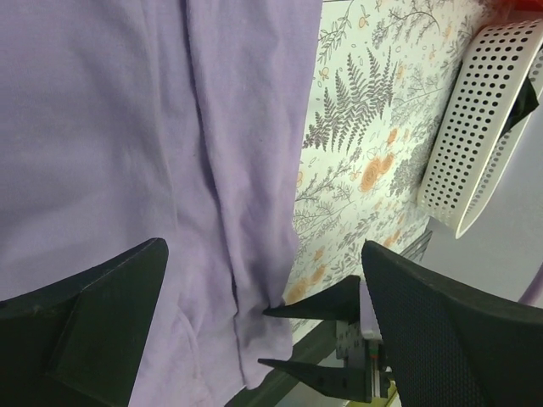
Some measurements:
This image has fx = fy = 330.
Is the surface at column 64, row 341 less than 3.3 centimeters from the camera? no
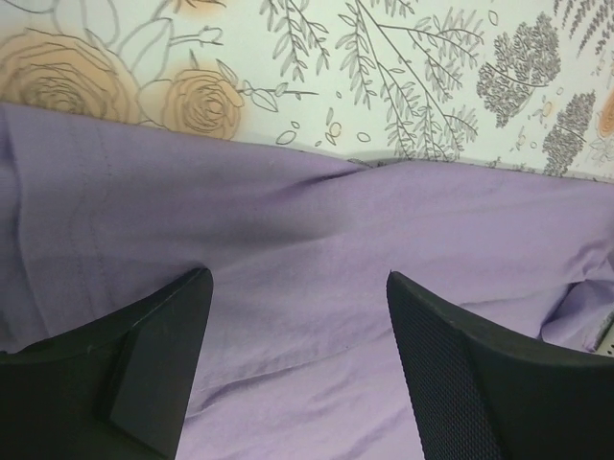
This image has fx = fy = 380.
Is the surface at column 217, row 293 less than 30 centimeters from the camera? yes
